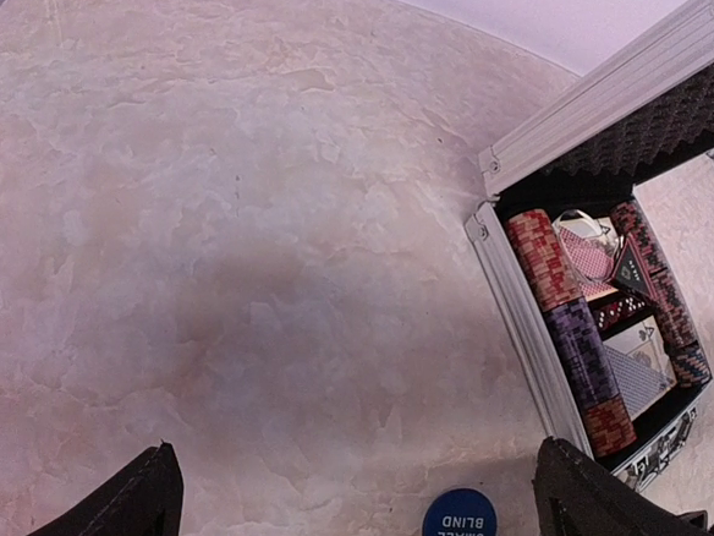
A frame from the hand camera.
- Would you say the surface at (x=521, y=5) is behind the surface at (x=657, y=43), depth-wise, from the camera's view? (yes/no)
= yes
- Would you say the surface at (x=340, y=388) is behind the surface at (x=296, y=69), depth-wise, from the camera's view? (yes/no)
= no
- I'd like the distance from the camera to the surface at (x=607, y=414). Measure in cm.
= 23.0
- Depth estimate for the surface at (x=64, y=230), please. Measure in cm.
= 21.3
- Looking at this photo, what's the depth of the surface at (x=707, y=113)? Measure in cm.
= 22.9
- how far is the surface at (x=607, y=414) from the surface at (x=296, y=69) in real life
Measure in cm.
= 34.4
